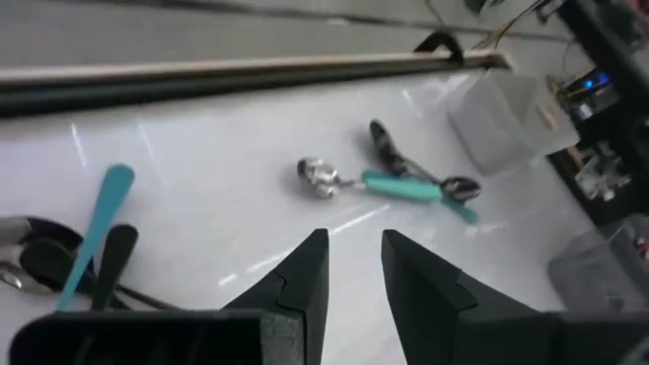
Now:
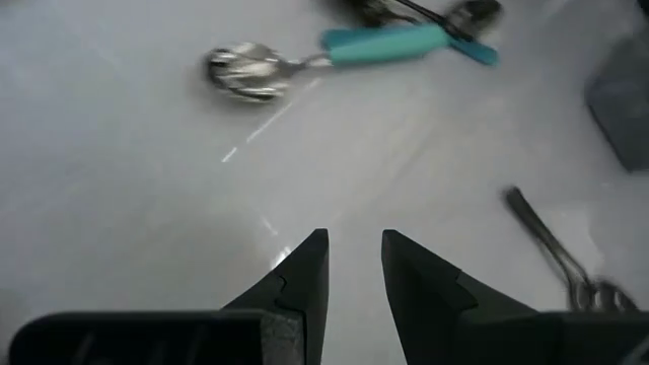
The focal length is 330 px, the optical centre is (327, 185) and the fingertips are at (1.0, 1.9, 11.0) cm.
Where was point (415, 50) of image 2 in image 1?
[420, 196]
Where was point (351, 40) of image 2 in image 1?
[380, 177]
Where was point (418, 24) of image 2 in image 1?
[425, 183]
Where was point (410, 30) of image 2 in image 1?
[419, 184]
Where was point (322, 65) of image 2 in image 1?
[361, 187]
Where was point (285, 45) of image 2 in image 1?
[341, 168]
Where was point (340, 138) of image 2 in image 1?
[363, 235]
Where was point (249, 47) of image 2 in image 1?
[322, 162]
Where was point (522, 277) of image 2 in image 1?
out of view
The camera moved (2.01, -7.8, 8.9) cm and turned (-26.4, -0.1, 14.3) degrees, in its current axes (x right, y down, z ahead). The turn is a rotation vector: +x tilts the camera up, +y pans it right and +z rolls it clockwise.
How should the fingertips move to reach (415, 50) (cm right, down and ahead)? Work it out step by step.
In image 1: (420, 196)
Lens distortion: small
Corrected for the turn = (420, 196) rotated by (26.4, 0.1, -14.3) degrees = (411, 9)
Disparity in y = 9 − 50 = -41 px
Pixels from centre = 9 − 185 = -176 px
Depth = (focal length × move down − pixels from centre × move ahead) / disparity = (330 × (-7.8) − (-176) × 8.9) / (-41) = (-2574 − (-1566.4)) / (-41) = -1007.6 / (-41) = 24.6 cm
Right of the camera = (x − centre x) × depth / focal length = (415 − 327) × 24.6 / 330 = 6.6 cm
Down from the camera = (y − centre y) × depth / focal length = (50 − 185) × 24.6 / 330 = -10.1 cm
From the fingertips = (right, down, depth) − fingertips = (6.6, -10.1, 24.6) − (1.0, 1.9, 11.0) = (5.6, -12.0, 13.6) cm
Between the fingers? no
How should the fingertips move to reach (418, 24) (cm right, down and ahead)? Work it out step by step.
In image 1: (425, 183)
Lens distortion: small
Corrected for the turn = (425, 183) rotated by (26.4, 0.1, -14.3) degrees = (414, -9)
Disparity in y = -9 − 24 = -33 px
Pixels from centre = -9 − 185 = -194 px
Depth = (focal length × move down − pixels from centre × move ahead) / disparity = (330 × (-7.8) − (-194) × 8.9) / (-33) = (-2574 − (-1726.6)) / (-33) = -847.4 / (-33) = 25.7 cm
Right of the camera ≈ 7.2 cm
Down from the camera ≈ -12.7 cm
From the fingertips = (right, down, depth) − fingertips = (7.2, -12.7, 25.7) − (1.0, 1.9, 11.0) = (6.2, -14.6, 14.7) cm
Between the fingers? no
